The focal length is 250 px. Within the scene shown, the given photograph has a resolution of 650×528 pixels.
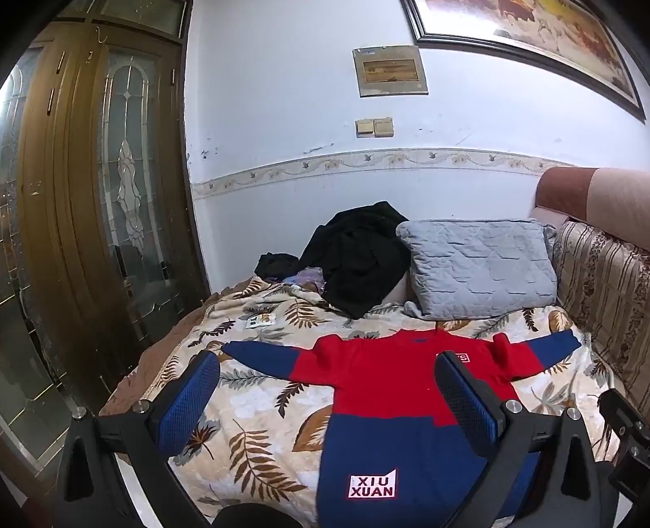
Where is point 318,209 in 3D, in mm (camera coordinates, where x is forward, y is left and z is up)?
(1216, 32, 266)

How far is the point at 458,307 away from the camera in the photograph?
68.1cm

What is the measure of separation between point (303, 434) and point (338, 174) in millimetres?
1059

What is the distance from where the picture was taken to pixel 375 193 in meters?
1.122

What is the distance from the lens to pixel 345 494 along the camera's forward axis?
0.853ft

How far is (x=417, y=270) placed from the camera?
78.3 cm

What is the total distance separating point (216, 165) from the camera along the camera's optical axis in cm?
129.2

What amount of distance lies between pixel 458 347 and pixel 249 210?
3.880 feet

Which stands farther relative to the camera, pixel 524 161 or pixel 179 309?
pixel 179 309

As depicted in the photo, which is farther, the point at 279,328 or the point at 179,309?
the point at 179,309

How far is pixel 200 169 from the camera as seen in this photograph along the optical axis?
1.316 metres

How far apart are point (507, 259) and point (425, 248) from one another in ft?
1.005

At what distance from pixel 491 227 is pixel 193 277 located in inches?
58.70

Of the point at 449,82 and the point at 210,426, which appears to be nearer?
the point at 210,426

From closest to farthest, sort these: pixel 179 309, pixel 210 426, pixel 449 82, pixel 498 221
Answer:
pixel 210 426
pixel 498 221
pixel 449 82
pixel 179 309

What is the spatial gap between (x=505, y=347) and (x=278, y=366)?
0.576 metres

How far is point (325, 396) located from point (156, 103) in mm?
1525

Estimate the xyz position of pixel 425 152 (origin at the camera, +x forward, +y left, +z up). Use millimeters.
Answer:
(1005, -452, 511)

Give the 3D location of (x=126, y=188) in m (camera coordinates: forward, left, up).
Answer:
(0.864, 0.915, 0.369)

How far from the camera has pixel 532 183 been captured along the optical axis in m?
0.875

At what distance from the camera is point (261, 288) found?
1.005 meters

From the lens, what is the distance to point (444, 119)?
93.1 centimetres

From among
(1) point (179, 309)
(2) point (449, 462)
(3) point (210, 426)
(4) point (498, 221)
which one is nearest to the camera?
(2) point (449, 462)
